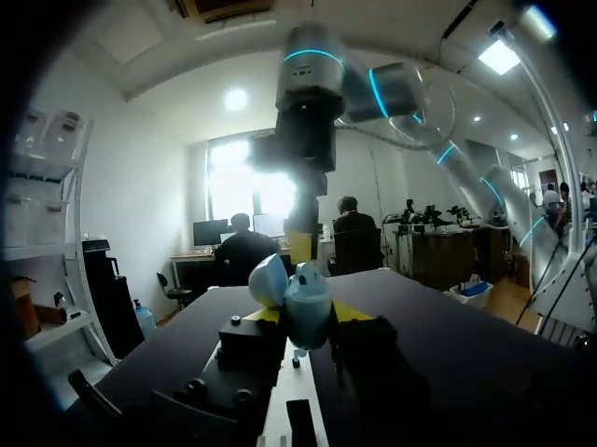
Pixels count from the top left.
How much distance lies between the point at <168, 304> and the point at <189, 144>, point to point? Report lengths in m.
2.52 m

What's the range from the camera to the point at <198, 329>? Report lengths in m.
0.34 m

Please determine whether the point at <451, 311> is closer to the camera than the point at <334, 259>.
Yes

